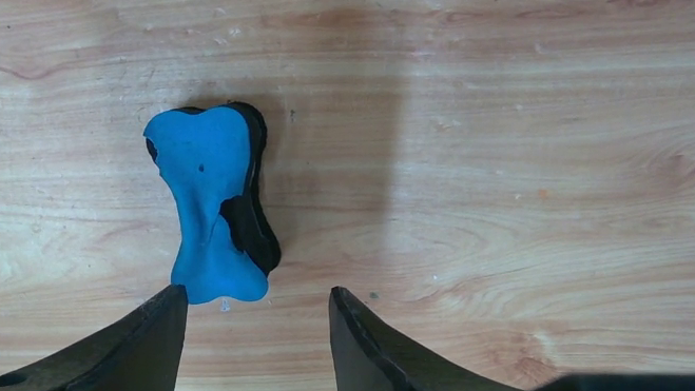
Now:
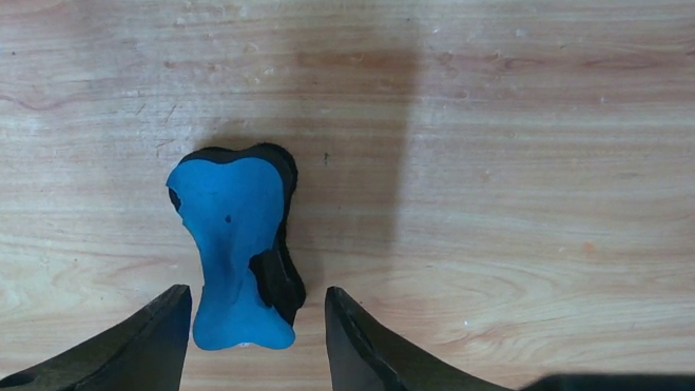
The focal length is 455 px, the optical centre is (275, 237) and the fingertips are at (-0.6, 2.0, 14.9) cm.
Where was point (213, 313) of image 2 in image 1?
[189, 264]
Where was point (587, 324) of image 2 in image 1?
[550, 273]
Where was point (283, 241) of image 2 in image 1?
[255, 195]
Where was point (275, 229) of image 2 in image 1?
[244, 175]
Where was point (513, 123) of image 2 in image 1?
[459, 74]
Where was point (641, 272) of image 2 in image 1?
[595, 217]
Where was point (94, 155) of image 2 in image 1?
[81, 121]
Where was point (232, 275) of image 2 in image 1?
[205, 223]
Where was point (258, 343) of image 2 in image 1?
[235, 296]
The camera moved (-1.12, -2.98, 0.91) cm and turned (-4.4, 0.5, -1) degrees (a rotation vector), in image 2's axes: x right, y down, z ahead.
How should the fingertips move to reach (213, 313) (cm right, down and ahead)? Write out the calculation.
Match in image 1: (189, 264)
Lens distortion: small
Without the rotation = (189, 264) rotated by (4.4, -0.5, 1) degrees = (185, 228)
Disparity in y = 228 - 313 = -85 px
Pixels from centre = 228 - 237 = -9 px
Depth = (focal length × move down - pixels from centre × move ahead) / disparity = (455 × (-2.98) - (-9) × 0.91) / (-85) = (-1355.9 - (-8.19)) / (-85) = -1347.71 / (-85) = 15.9 cm
Right of the camera = (x - centre x) × depth / focal length = (213 - 275) × 15.9 / 455 = -2.2 cm
Down from the camera = (y - centre y) × depth / focal length = (313 - 237) × 15.9 / 455 = 2.7 cm
Offset = (right, down, depth) - fingertips = (-2.2, 2.7, 15.9) - (-0.6, 2.0, 14.9) = (-1.6, 0.7, 1.0) cm
Between the fingers? maybe
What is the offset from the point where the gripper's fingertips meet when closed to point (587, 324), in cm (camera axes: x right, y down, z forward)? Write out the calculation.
Match in image 1: (550, 273)
Lens distortion: small
Without the rotation = (550, 273) rotated by (4.4, -0.5, 1) degrees = (543, 243)
Disparity in y = 243 - 324 = -81 px
Pixels from centre = 243 - 237 = 6 px
Depth = (focal length × move down - pixels from centre × move ahead) / disparity = (455 × (-2.98) - 6 × 0.91) / (-81) = (-1355.9 - 5.46) / (-81) = -1361.36 / (-81) = 16.8 cm
Right of the camera ≈ 11.7 cm
Down from the camera ≈ 3.3 cm
Offset = (right, down, depth) - fingertips = (11.7, 3.3, 16.8) - (-0.6, 2.0, 14.9) = (12.3, 1.3, 1.9) cm
Between the fingers? no
